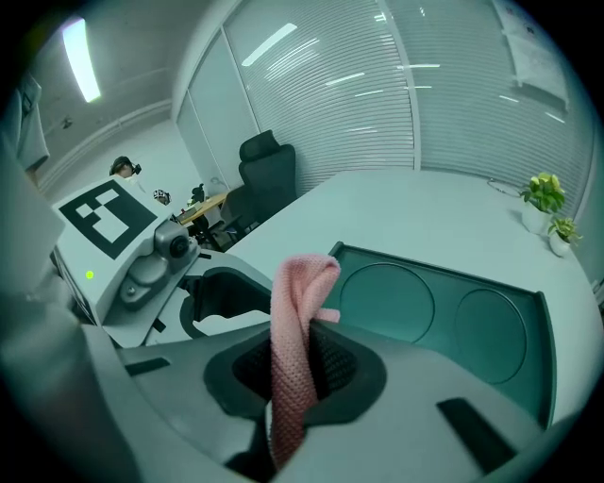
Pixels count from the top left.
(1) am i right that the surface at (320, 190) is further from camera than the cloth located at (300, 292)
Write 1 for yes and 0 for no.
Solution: 1
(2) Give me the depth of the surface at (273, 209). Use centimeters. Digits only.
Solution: 110.2
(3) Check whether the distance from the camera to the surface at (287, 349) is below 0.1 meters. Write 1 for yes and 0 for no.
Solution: 1
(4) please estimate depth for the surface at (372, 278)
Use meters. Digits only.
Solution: 0.126
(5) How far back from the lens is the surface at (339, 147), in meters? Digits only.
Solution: 0.716
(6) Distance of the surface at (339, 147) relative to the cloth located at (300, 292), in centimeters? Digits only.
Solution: 88.2
